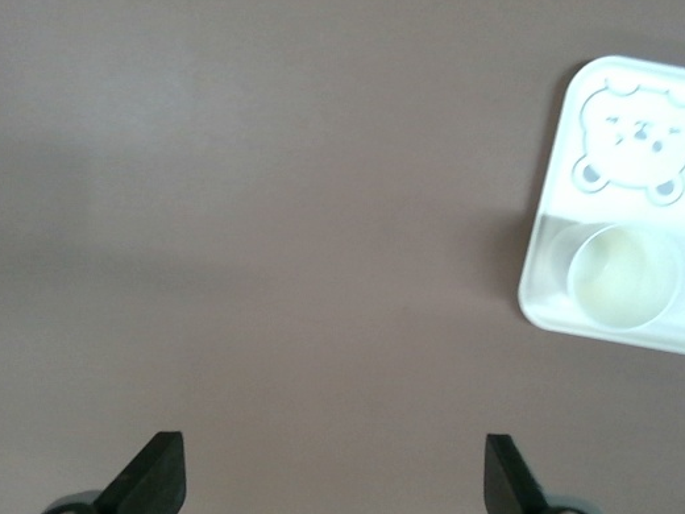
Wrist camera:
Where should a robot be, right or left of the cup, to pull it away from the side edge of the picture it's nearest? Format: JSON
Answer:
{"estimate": "left"}
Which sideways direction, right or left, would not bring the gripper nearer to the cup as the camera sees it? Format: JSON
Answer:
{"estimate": "left"}
